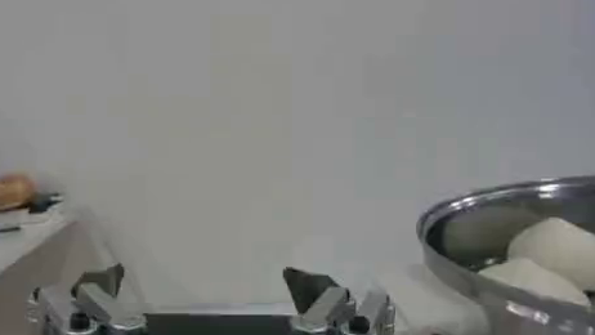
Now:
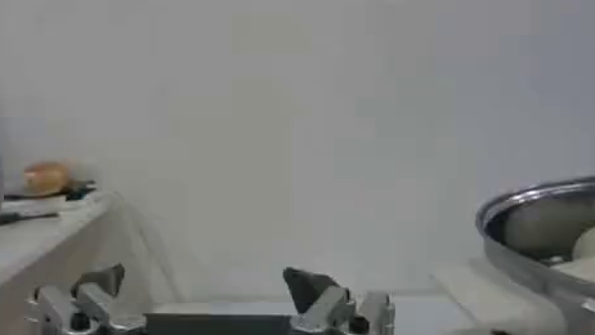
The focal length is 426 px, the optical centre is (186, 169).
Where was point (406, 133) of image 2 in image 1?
[361, 141]
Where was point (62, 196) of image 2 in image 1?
[24, 209]
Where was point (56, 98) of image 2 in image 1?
[17, 110]
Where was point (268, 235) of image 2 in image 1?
[232, 243]
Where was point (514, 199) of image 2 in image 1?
[452, 206]
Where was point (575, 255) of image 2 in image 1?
[509, 255]
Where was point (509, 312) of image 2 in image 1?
[441, 315]
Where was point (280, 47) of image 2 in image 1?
[239, 58]
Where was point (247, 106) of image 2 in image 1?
[209, 116]
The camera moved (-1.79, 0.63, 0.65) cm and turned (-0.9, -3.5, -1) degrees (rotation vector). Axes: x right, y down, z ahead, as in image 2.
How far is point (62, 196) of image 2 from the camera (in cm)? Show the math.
In image 1: (24, 209)
Lens distortion: small
Corrected for the turn = (24, 209) rotated by (0.9, 3.5, 1) degrees = (53, 199)
Shift in x = 53 − 62 = -9 px, too small to triangulate
Depth ≈ 72.1 cm
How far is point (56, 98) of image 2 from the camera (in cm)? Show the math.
In image 1: (17, 110)
Lens distortion: small
Corrected for the turn = (17, 110) rotated by (0.9, 3.5, 1) degrees = (47, 102)
Shift in x = 47 − 56 = -9 px, too small to triangulate
Depth ≈ 78.8 cm
